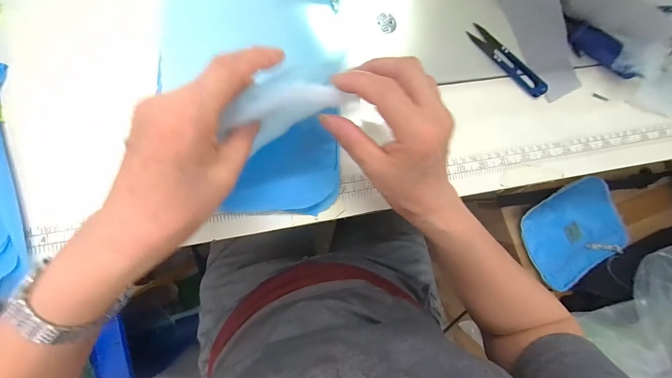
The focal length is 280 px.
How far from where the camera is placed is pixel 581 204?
1.876ft

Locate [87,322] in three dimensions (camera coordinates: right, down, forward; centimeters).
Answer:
(-13.9, 7.5, 15.7)

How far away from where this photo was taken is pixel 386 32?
11.74 inches

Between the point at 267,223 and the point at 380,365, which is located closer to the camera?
the point at 380,365

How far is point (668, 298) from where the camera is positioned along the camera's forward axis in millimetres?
484

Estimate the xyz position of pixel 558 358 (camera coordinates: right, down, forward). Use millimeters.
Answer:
(178, 136, 225)

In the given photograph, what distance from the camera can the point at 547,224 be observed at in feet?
1.828

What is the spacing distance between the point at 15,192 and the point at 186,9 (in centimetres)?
21.3

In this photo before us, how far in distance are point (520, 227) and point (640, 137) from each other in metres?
0.270

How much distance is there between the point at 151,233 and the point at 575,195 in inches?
28.47

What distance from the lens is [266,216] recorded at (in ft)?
0.885

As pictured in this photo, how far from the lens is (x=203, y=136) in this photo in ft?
0.479

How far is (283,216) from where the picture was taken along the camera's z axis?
10.68 inches

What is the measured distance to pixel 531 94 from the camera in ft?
1.013

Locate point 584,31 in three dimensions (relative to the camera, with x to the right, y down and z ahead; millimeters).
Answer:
(269, -170, 304)

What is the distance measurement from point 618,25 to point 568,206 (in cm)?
39.9

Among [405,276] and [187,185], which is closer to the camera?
[187,185]

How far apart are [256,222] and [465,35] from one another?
298 mm

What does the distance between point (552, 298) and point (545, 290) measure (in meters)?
0.011

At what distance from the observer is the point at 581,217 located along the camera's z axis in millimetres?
578

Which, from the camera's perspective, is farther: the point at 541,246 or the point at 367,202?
the point at 541,246

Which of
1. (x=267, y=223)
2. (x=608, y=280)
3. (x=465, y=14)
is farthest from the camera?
(x=608, y=280)

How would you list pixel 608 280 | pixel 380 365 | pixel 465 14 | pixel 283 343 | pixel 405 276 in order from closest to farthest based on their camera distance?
1. pixel 380 365
2. pixel 283 343
3. pixel 465 14
4. pixel 405 276
5. pixel 608 280
